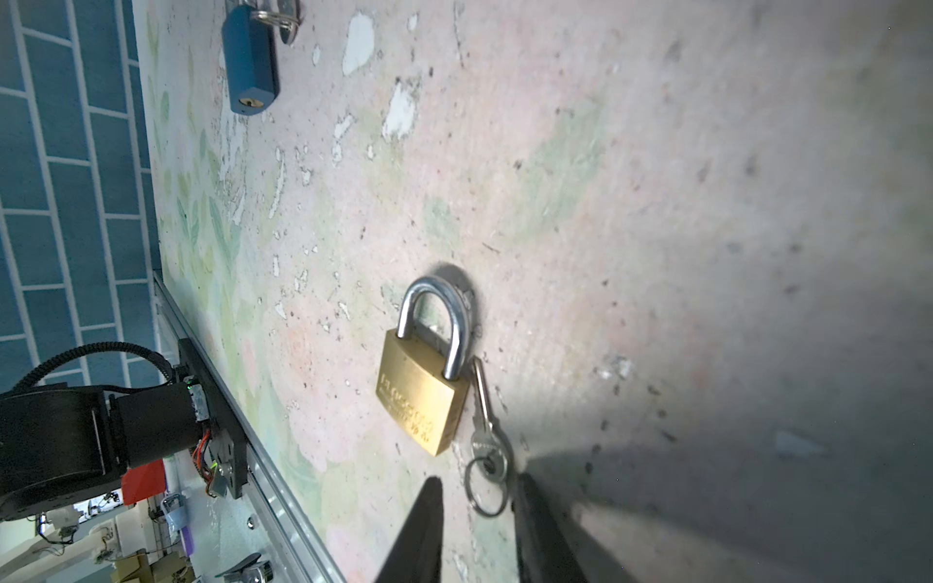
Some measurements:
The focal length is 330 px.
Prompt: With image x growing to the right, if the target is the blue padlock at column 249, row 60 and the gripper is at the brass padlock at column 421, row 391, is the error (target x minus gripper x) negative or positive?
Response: Negative

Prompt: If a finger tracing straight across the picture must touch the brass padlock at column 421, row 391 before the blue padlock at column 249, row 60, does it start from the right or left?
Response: Right

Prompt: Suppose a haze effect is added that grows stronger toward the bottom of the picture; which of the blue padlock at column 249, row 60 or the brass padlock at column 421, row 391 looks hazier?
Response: The brass padlock

